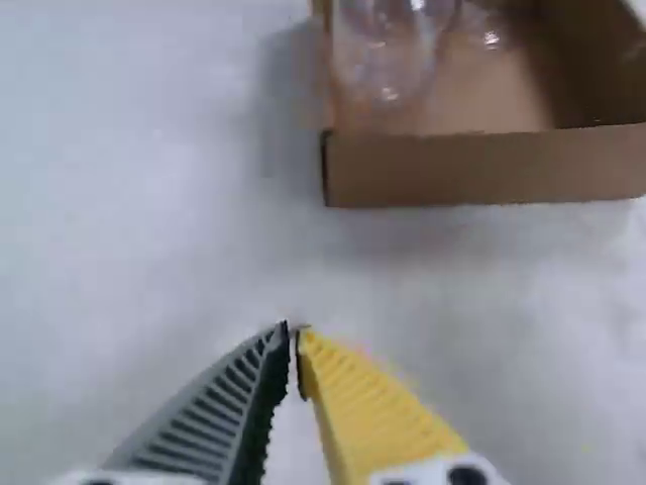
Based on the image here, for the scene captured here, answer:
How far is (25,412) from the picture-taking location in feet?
0.606

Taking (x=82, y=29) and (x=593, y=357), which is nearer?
(x=593, y=357)

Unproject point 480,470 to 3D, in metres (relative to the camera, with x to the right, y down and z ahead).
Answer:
(0.026, 0.038, 0.077)

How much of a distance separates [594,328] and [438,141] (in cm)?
10.3

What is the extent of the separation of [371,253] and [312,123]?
0.092 m

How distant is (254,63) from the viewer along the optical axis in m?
0.289

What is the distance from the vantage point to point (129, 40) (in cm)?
30.4

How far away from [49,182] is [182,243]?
0.285 feet

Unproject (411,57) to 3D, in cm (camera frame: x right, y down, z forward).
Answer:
(5.5, -11.9, 29.1)

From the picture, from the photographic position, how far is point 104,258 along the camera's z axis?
0.729 ft

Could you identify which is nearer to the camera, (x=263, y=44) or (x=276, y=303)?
(x=276, y=303)

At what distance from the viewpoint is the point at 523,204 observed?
233mm

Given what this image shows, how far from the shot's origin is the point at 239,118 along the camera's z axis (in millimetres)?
265

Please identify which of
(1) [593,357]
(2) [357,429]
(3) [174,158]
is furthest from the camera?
(3) [174,158]

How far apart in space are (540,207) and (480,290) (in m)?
0.058

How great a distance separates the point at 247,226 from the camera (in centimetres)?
22.9

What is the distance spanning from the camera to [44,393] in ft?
0.620

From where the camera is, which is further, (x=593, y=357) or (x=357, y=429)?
(x=593, y=357)

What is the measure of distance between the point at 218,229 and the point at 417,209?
0.101 m

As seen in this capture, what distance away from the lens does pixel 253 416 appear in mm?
93

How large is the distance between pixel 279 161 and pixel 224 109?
0.052m

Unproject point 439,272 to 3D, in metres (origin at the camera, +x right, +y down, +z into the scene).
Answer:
(0.053, 0.013, 0.211)

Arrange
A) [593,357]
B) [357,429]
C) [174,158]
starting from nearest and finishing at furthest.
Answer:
1. [357,429]
2. [593,357]
3. [174,158]
